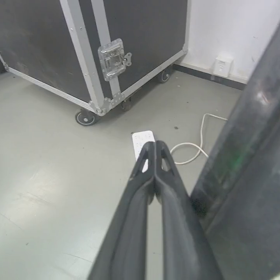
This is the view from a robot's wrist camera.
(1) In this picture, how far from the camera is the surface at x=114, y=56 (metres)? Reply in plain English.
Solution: From the viewpoint of this photo, the surface at x=114, y=56 is 0.716 metres away.
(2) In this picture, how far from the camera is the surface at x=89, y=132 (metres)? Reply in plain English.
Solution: From the viewpoint of this photo, the surface at x=89, y=132 is 0.958 metres away.
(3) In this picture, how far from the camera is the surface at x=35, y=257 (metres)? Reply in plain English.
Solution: From the viewpoint of this photo, the surface at x=35, y=257 is 0.583 metres away.
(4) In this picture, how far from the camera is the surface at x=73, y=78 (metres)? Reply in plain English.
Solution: From the viewpoint of this photo, the surface at x=73, y=78 is 0.747 metres away.
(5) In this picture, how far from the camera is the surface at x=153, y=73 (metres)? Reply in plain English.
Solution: From the viewpoint of this photo, the surface at x=153, y=73 is 0.978 metres away.
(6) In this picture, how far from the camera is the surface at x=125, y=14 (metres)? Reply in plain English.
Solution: From the viewpoint of this photo, the surface at x=125, y=14 is 0.673 metres away.
